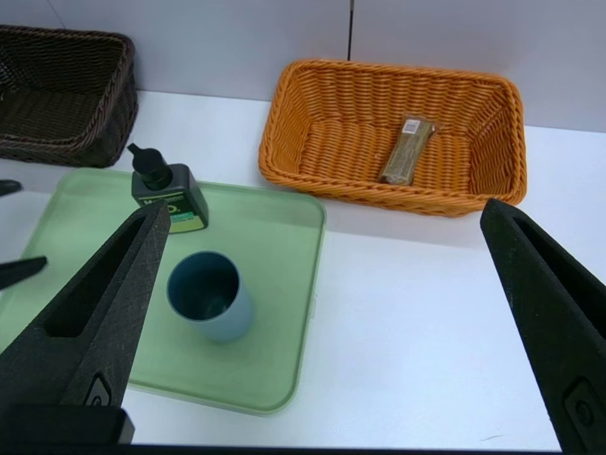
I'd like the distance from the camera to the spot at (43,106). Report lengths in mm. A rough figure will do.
642 mm
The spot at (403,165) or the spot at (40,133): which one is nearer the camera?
the spot at (403,165)
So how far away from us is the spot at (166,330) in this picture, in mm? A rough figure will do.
473 mm
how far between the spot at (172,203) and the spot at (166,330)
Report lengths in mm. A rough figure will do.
149 mm
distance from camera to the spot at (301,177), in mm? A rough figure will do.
463 mm
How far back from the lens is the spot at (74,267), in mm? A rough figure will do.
517 mm
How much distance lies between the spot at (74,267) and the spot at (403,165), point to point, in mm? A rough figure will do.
438 mm
